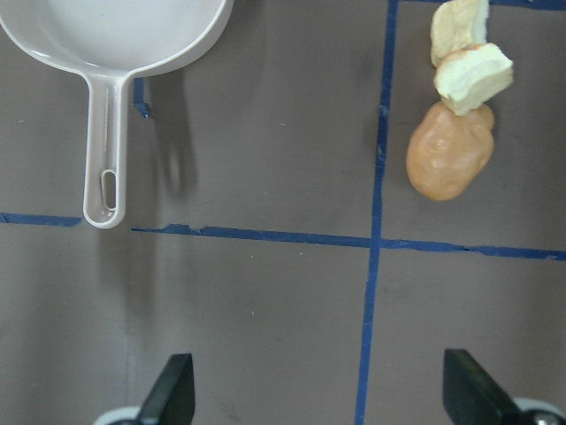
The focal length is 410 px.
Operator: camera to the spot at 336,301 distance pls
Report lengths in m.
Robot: 0.419 m or so.
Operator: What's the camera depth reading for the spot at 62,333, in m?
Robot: 0.430 m.
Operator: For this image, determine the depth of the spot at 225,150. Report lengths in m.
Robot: 0.406 m.
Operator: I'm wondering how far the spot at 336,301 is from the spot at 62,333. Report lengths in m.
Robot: About 0.288 m apart.
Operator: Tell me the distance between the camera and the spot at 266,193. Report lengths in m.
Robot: It's about 0.410 m away.
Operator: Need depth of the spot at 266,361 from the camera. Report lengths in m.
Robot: Close to 0.427 m.
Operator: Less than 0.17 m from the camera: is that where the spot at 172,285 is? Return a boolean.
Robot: False
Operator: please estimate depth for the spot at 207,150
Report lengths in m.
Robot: I'd estimate 0.407 m.
